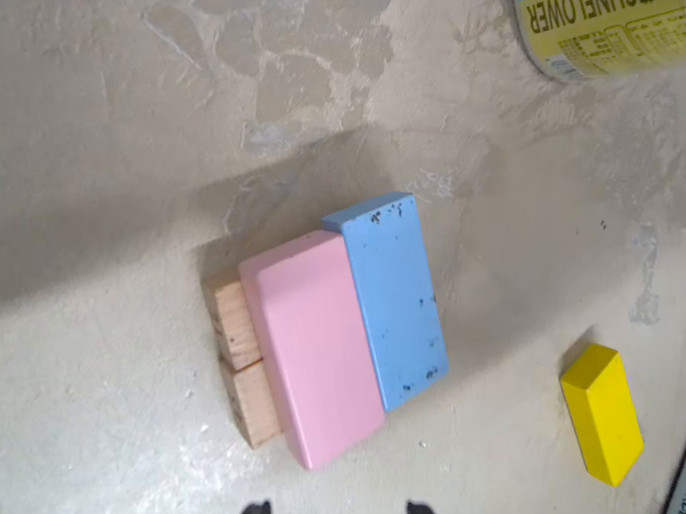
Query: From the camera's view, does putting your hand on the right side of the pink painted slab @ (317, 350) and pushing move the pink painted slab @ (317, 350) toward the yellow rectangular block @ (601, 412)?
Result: no
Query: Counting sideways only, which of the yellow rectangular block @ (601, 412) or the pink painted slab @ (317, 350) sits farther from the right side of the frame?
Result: the pink painted slab
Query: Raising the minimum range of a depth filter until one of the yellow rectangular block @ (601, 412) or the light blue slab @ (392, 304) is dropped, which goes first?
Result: the light blue slab
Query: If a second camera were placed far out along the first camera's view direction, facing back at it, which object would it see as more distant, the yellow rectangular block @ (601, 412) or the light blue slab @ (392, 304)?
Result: the light blue slab
